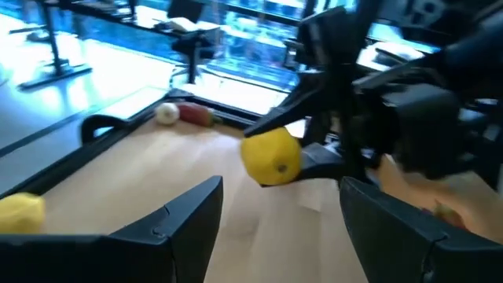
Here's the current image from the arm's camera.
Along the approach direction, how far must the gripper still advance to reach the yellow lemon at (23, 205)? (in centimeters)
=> Approximately 13.6 centimeters.
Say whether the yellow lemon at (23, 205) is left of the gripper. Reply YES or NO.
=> YES.
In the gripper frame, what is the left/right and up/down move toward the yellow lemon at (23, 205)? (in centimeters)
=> Left: 26.0 centimeters and down: 10.0 centimeters.
